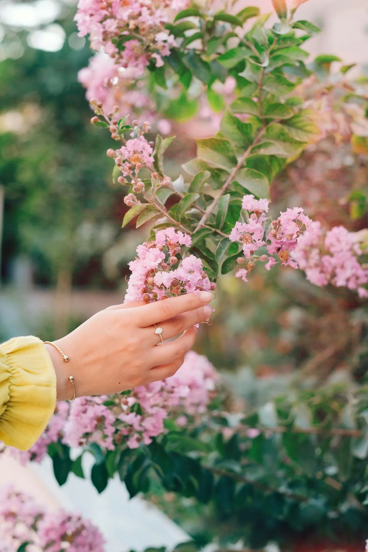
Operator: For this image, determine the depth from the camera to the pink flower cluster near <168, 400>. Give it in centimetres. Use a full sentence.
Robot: In this image, the depth of the pink flower cluster near <168, 400> is roughly 86.4 centimetres.
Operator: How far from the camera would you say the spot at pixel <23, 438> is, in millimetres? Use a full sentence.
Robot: The spot at pixel <23, 438> has a depth from the camera of 707 millimetres.
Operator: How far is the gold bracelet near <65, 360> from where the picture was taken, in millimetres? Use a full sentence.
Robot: The camera is separated from the gold bracelet near <65, 360> by 701 millimetres.
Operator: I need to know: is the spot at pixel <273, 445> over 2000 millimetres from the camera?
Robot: No
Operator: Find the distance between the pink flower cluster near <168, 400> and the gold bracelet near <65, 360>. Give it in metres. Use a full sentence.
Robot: The real-world distance between the pink flower cluster near <168, 400> and the gold bracelet near <65, 360> is approximately 0.200 metres.
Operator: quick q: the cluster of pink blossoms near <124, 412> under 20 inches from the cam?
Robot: No
